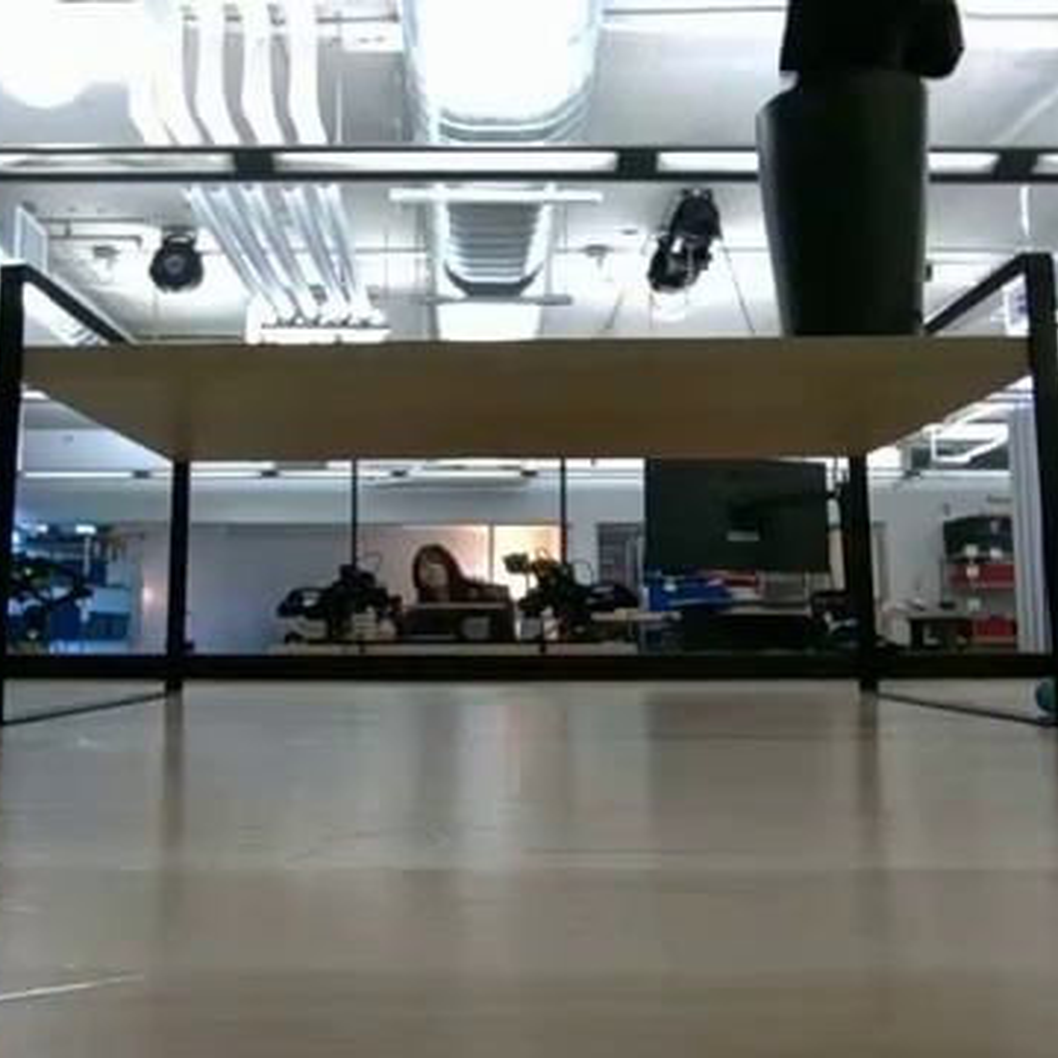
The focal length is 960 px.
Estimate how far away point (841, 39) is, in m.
0.453
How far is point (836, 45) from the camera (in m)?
0.453
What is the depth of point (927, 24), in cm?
50.6
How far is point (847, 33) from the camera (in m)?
0.452
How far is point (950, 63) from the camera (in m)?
0.500
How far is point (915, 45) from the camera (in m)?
0.516
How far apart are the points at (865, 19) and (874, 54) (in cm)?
9.1
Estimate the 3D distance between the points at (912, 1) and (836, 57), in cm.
4.8
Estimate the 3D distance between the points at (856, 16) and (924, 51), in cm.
8.6
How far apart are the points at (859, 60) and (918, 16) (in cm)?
6.8
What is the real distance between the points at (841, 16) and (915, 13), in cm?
4.0
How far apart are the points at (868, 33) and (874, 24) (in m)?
0.004
